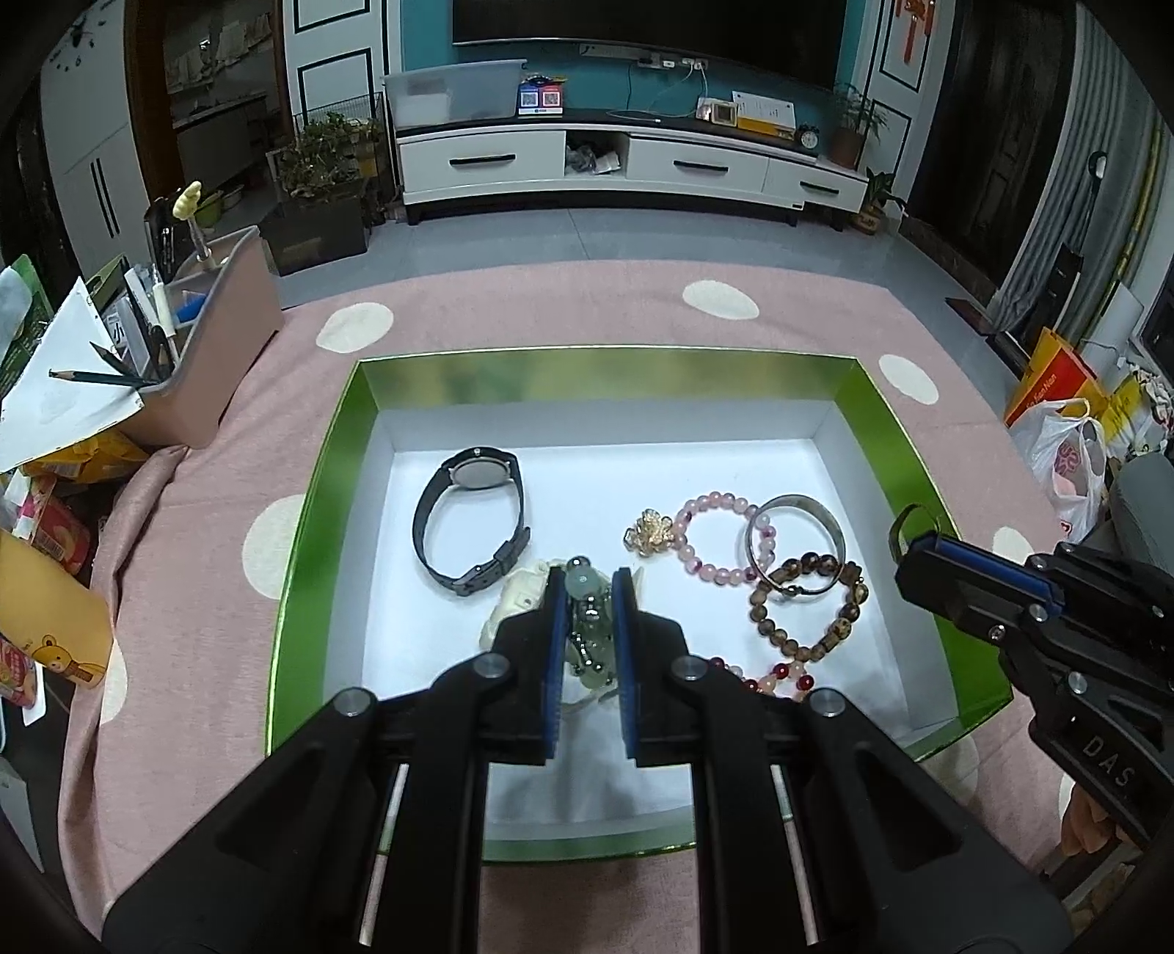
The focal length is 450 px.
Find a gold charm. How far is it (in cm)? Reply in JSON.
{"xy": [650, 530], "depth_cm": 21.9}
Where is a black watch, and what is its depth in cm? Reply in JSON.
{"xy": [470, 529], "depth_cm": 22.7}
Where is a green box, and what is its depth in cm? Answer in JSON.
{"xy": [334, 470], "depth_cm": 17.3}
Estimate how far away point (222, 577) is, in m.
0.194
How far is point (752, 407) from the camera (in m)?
0.251
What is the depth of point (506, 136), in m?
1.255
